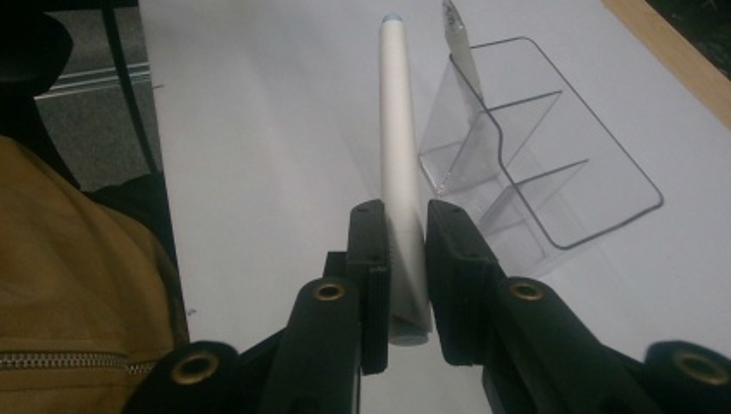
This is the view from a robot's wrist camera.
| z offset pixel (90,47) from pixel (447,221) (inches) | 44.9 |
| lens-to-pixel (81,62) distance (inches) | 47.0 |
| sensor-to-pixel (64,133) distance (inches) | 42.2 |
| farther item, pixel (59,314) vs pixel (157,345) | pixel (157,345) |
| depth at pixel (521,123) (inches) | 9.4 |
| pixel (447,221) to pixel (90,47) dist (inches) | 61.6 |
